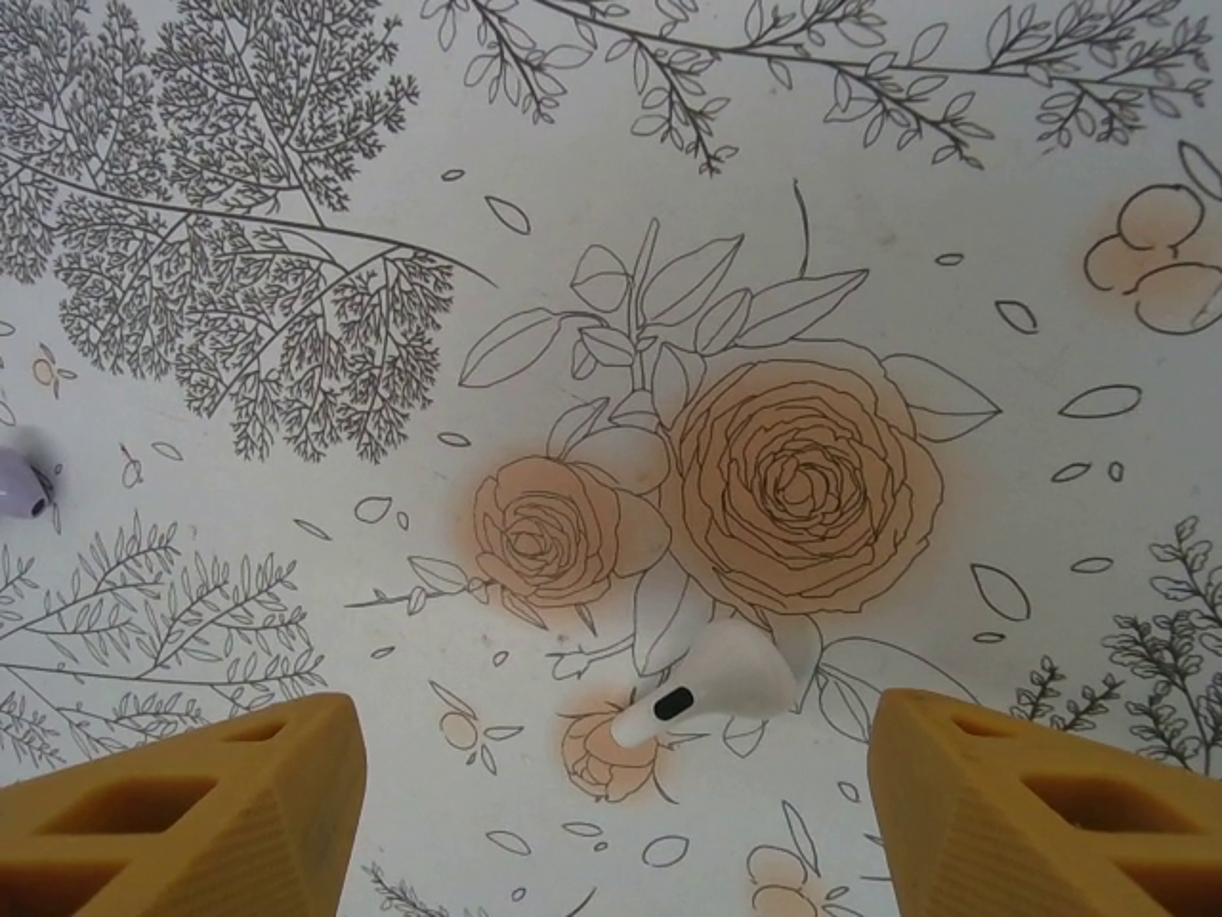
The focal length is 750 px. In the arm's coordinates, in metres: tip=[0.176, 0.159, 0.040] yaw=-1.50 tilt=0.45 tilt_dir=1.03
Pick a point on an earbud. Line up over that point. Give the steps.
Earbud: at (23, 495)
Going straight down, the gripper lands at: (676, 646)
Gap right in the image: about -0.140 m
Gap up in the image: about 0.014 m
Image right, in the arm's axes = (cos(yaw), sin(yaw)) = (cos(-1.50), sin(-1.50)) = (0.071, -0.997)
Image up, in the arm's axes = (-sin(yaw), cos(yaw)) = (0.997, 0.071)
Move = gap right * image right + gap up * image up = -0.140 * (0.071, -0.997) + 0.014 * (0.997, 0.071) = (0.004, 0.141) m
Goal = tip + move = (0.176, 0.159) + (0.004, 0.141) = (0.180, 0.300) m
Distance to move = sqrt(0.004^2 + 0.141^2) = 0.141 m
Lined up before moving (within 0.02 m)? 0.141 >= 0.02, so no
